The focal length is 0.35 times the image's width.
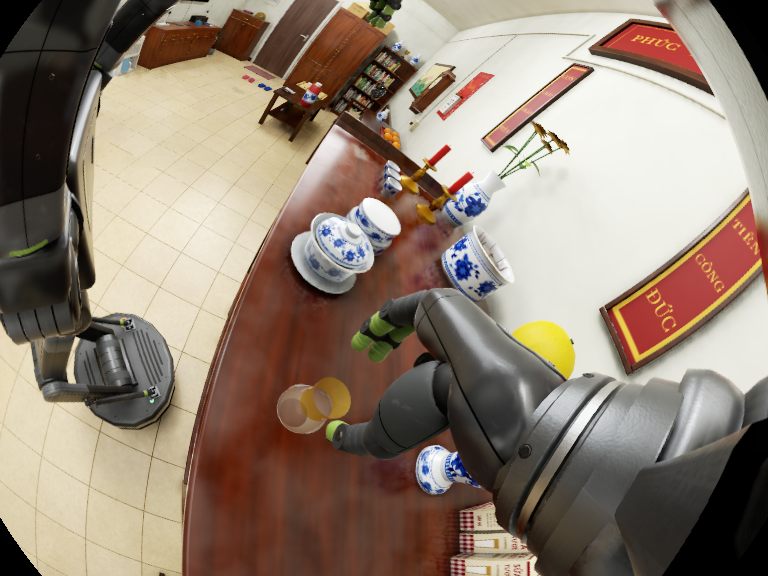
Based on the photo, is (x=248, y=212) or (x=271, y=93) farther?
(x=271, y=93)

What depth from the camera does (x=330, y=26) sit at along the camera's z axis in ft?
9.918

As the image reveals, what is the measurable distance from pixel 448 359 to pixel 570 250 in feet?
2.363

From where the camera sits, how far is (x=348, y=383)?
317 mm

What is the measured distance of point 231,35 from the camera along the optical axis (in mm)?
2928

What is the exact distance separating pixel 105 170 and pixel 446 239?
2450 mm

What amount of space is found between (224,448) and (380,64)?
5887 mm

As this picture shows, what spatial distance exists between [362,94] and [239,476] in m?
5.944

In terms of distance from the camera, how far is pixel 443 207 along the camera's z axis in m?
0.976

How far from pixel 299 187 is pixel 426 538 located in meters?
0.597

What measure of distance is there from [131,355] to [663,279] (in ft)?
5.817

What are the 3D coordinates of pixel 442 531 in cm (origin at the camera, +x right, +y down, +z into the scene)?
(8.2, 34.0, 26.2)

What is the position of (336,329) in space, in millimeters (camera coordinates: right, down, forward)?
(-63, 55, 351)

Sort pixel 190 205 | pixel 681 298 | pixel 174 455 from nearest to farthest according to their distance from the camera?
pixel 681 298 → pixel 174 455 → pixel 190 205

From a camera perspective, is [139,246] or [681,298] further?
[139,246]

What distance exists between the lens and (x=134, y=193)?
4.162 ft

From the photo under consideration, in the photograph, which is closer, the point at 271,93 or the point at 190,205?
the point at 190,205

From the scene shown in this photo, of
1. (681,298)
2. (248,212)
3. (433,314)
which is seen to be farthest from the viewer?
(248,212)

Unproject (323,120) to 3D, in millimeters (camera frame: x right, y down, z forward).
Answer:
(-1064, -2946, 4032)

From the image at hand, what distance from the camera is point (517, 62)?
1.236 m

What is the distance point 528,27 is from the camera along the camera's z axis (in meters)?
1.321

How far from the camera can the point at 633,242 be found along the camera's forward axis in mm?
454

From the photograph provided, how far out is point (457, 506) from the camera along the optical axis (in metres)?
0.302
